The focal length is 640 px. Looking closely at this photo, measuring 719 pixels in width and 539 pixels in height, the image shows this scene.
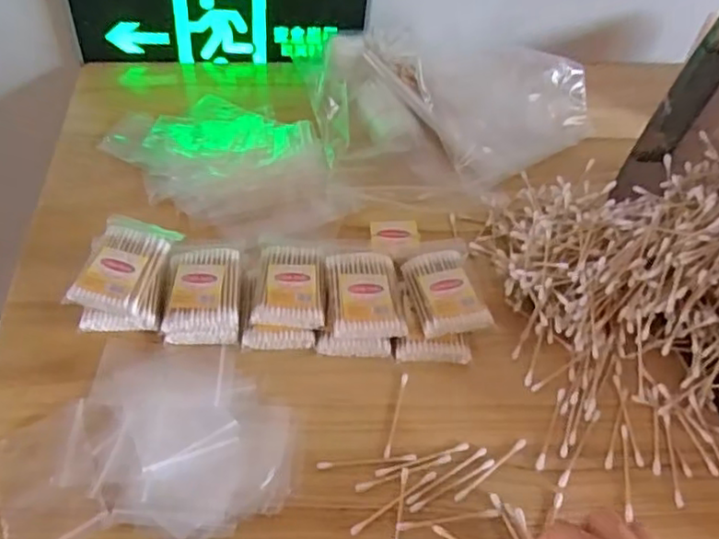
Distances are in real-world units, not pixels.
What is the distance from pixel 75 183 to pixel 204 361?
0.247m

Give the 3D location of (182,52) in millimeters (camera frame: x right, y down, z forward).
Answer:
(-206, -253, 736)

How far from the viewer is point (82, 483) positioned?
16.70 inches

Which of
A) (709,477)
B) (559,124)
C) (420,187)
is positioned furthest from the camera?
(559,124)

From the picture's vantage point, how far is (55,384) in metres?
0.482

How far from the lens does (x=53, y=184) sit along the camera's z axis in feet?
1.964

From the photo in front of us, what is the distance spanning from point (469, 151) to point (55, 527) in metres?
0.472

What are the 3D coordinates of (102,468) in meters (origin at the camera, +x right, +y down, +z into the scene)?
(-0.176, 0.136, 0.428)

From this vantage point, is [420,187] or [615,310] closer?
[615,310]

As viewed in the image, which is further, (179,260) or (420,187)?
(420,187)

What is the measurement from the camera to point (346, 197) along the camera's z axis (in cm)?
60.9

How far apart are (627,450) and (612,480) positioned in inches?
1.12

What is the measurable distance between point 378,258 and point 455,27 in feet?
1.221

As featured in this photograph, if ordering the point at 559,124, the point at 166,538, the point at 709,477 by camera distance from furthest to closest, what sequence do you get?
the point at 559,124 → the point at 709,477 → the point at 166,538

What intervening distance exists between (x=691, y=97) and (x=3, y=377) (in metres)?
0.590

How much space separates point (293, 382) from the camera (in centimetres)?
48.7

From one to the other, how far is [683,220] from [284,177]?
346 mm

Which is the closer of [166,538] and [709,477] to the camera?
[166,538]

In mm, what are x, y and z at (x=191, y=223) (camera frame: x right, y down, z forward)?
(-155, -42, 583)

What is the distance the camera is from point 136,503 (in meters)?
0.414

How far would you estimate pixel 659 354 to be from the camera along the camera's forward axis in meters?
0.524

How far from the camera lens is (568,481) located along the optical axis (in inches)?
18.15

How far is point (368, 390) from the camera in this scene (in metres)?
0.494
